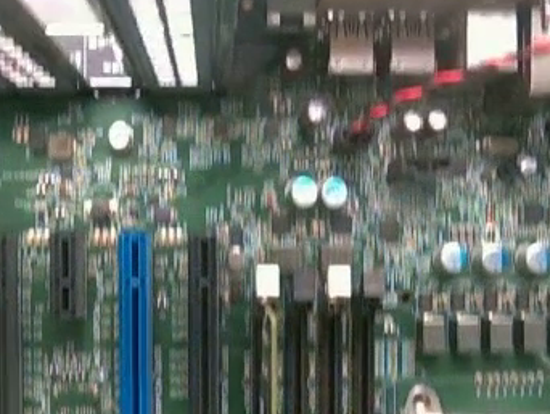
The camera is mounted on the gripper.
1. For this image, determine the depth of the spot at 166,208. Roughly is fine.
Estimated at 0.19 m.
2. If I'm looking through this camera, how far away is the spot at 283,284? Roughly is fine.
Depth: 0.19 m.
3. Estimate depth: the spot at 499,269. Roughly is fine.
Somewhere near 0.20 m.
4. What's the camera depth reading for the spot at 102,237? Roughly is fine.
Looks like 0.19 m.
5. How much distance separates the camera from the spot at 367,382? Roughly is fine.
It's roughly 0.20 m from the lens.
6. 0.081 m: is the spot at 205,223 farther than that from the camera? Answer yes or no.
Yes
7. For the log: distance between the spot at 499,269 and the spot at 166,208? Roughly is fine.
Looks like 0.10 m.
